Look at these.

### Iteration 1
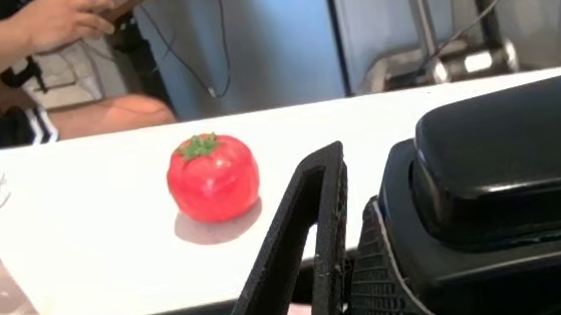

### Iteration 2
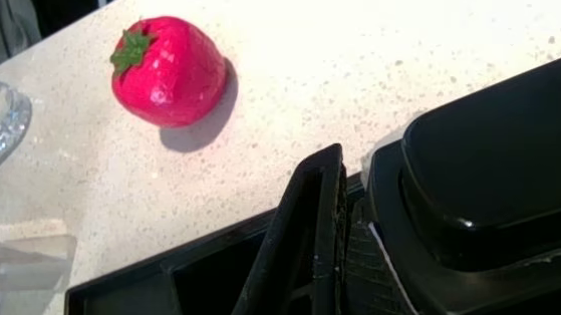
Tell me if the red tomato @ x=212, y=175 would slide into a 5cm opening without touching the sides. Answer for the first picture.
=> no
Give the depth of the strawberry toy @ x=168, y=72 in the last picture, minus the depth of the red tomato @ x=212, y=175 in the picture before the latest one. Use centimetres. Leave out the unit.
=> -9.6
